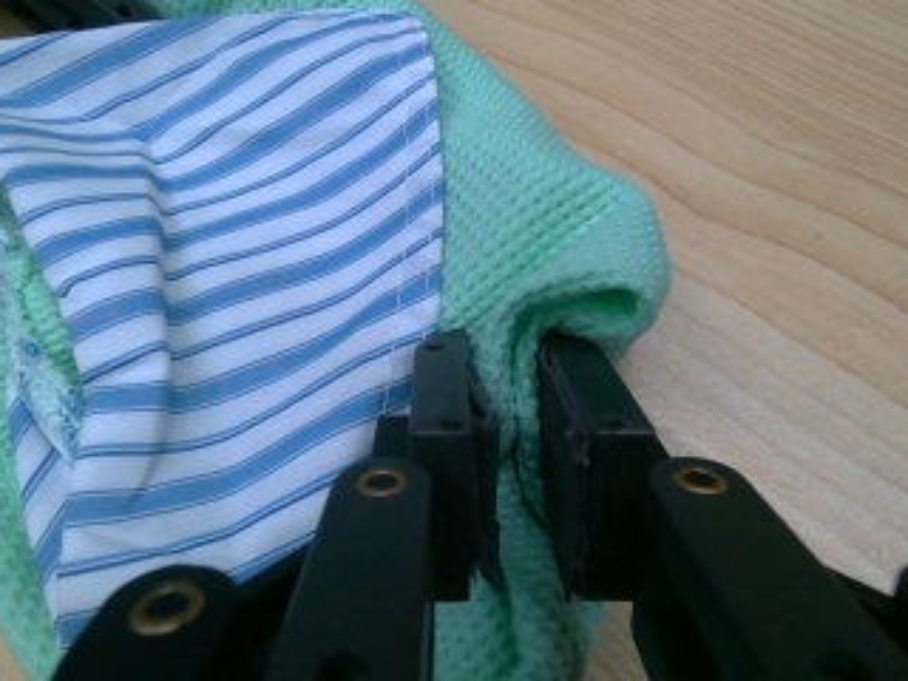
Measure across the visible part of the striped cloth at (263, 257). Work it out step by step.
Physical size ≈ 7.5 cm
Edge pixels: (8, 342), (442, 198)
Apparent size = √((442 - 8)² + (342 - 198)²) = 457 px
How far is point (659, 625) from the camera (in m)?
0.066
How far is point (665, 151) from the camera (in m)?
0.142
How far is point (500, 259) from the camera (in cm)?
9.6
